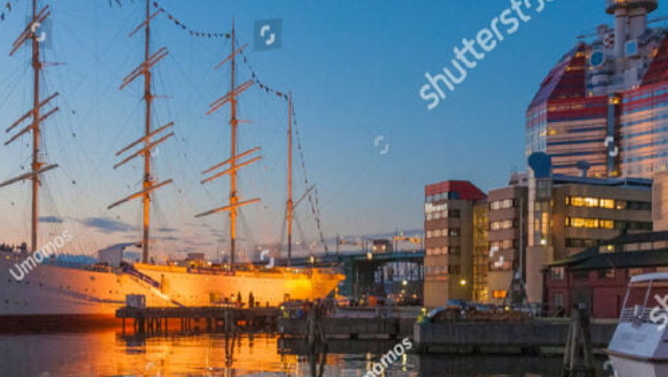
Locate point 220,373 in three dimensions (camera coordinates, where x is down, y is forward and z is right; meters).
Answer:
(8.42, 46.04, -5.16)

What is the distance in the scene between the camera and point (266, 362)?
53153 millimetres

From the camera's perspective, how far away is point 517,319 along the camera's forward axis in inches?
2501

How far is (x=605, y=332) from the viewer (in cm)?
5916

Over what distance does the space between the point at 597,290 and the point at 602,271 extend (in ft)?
5.02

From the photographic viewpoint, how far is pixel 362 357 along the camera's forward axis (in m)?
57.4

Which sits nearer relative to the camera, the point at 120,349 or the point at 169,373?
the point at 169,373

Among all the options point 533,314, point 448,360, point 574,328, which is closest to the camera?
point 574,328

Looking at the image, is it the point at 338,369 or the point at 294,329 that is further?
the point at 294,329

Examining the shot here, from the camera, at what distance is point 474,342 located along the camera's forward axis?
60068 mm

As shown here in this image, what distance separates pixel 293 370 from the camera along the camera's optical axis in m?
47.9

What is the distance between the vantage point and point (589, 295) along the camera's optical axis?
81.6m

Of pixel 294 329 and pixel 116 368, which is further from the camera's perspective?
pixel 294 329

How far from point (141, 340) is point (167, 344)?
6.12 m

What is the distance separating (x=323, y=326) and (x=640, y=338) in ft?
121

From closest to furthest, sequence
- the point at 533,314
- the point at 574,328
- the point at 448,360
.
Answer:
the point at 574,328
the point at 448,360
the point at 533,314

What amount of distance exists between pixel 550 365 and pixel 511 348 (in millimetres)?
7576

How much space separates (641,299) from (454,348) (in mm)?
18913

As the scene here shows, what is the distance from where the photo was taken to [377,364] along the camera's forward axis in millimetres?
52121

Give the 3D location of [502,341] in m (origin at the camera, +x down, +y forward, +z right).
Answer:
(8.91, 60.18, 9.77)

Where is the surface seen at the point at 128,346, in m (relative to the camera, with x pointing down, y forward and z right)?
(10.54, 66.90, -13.69)

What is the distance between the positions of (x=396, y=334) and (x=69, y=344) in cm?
2323

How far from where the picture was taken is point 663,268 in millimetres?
74485
